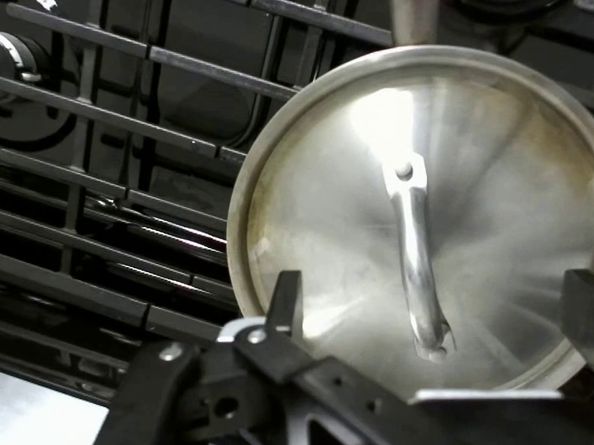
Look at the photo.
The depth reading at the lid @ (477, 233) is 8.3 in.
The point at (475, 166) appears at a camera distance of 8.2 in.
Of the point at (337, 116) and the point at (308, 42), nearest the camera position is the point at (337, 116).
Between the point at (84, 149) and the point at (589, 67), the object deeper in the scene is the point at (84, 149).
